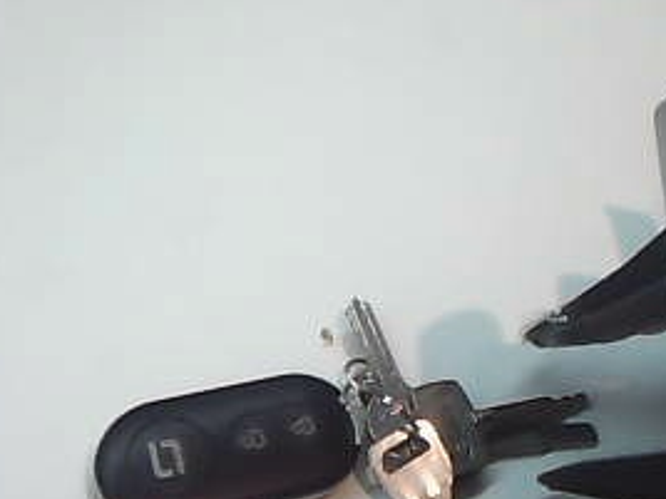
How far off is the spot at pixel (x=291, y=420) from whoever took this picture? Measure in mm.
303 millimetres or so.
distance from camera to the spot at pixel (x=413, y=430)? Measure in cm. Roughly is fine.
Depth: 31 centimetres.
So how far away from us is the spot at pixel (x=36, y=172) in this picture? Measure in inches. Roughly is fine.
Around 14 inches.
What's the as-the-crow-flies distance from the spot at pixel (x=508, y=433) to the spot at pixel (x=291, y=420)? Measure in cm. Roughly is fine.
Looks like 7 centimetres.
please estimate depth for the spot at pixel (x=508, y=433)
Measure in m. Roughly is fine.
It's 0.33 metres away.
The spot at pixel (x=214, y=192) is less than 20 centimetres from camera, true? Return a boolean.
false
